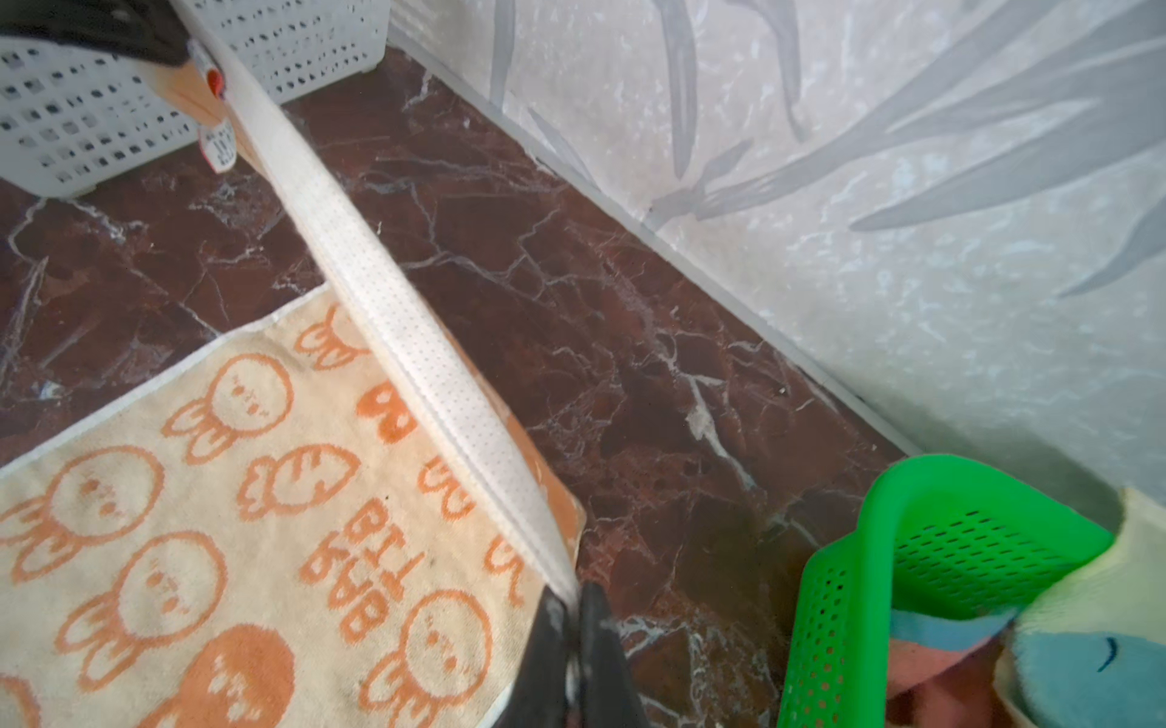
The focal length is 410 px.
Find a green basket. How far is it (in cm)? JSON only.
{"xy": [961, 544], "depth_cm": 23.0}
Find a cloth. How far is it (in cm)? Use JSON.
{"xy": [257, 567], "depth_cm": 21.4}
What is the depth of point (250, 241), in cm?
29.2
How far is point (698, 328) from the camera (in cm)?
33.7
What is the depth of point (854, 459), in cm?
31.3
